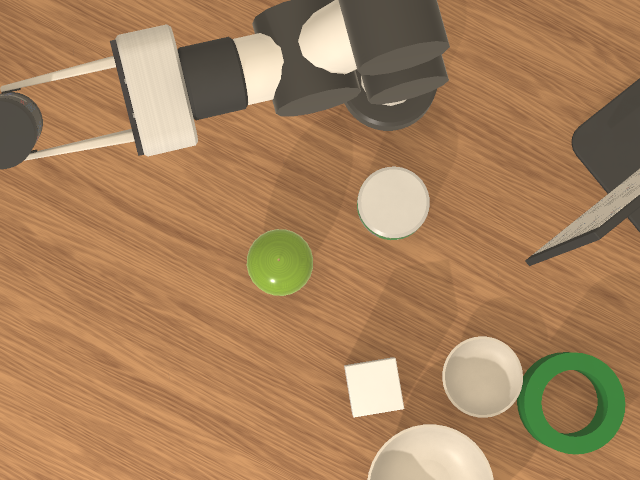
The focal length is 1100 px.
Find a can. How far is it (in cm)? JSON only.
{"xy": [393, 203], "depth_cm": 129.1}
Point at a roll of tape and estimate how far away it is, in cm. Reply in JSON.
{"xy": [603, 415], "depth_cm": 126.5}
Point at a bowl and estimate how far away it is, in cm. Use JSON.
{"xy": [482, 377], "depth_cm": 130.3}
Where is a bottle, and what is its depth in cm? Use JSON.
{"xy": [18, 128], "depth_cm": 96.5}
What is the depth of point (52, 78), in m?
1.065
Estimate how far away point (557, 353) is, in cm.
129.1
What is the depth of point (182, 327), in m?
1.313
